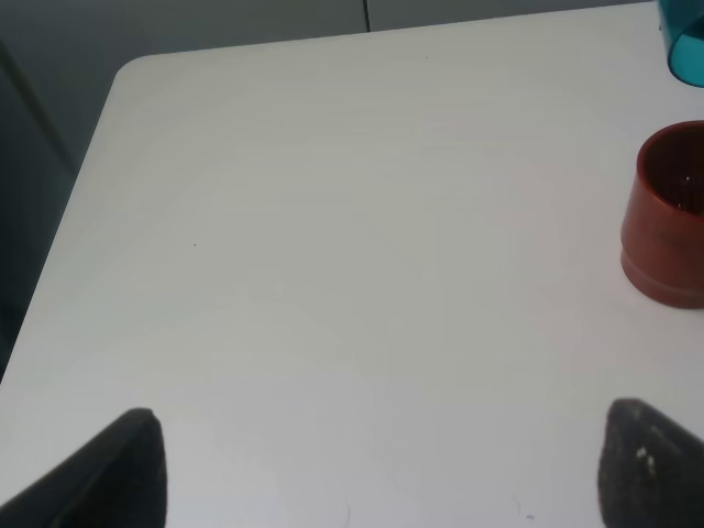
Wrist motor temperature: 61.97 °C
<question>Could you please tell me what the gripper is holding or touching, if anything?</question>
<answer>The gripper does not appear to be holding or touching anything.</answer>
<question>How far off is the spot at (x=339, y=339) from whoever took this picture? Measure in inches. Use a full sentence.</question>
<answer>The spot at (x=339, y=339) has a depth from the camera of 17.2 inches.</answer>
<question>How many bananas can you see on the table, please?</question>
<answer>There are none.</answer>
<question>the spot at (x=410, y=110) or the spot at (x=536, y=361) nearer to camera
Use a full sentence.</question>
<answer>Between the spot at (x=410, y=110) and the spot at (x=536, y=361), the lens is nearest to the spot at (x=536, y=361).</answer>
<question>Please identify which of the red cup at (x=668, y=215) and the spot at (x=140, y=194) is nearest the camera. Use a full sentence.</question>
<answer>Comparing the red cup at (x=668, y=215) with the spot at (x=140, y=194), the nearer to the camera is the red cup at (x=668, y=215).</answer>
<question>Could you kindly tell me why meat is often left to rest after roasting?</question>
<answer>Resting helps the meat keep more of its juices when it is sliced.</answer>
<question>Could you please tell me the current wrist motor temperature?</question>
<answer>The wrist motor temperature is 61.97 °C.</answer>
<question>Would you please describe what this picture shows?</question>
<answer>The picture shows a mostly empty white tabletop with a reddish-brown cup and part of a teal object at the right, and two dark gripper fingers at the bottom corners.</answer>
